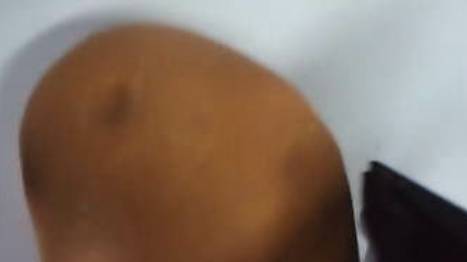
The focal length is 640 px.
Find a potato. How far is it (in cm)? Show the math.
Position in the image: (189, 211)
Edge pixels: (38, 246), (348, 188)
Size in pixels = √((348 - 38)² + (246 - 188)²) = 315 px
True size ≈ 6.1 cm
Depth = focal length · true size / size in pixels = 640 · 6.1 / 315 = 12.4 cm
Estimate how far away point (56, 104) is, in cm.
12.5
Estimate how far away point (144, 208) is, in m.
0.115
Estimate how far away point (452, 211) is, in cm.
10.7
